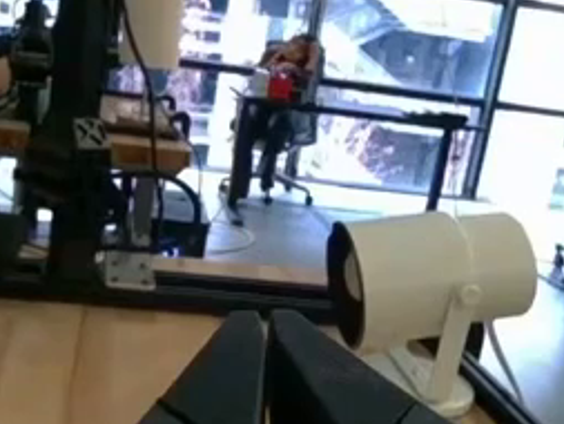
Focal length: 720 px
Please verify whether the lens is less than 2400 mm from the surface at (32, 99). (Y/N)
Y.
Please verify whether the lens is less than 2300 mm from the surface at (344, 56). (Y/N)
N.
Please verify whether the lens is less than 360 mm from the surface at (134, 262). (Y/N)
N.
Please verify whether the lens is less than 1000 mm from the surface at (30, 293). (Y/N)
Y.
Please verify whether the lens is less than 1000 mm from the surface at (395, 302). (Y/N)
Y.
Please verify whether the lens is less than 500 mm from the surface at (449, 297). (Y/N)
N.
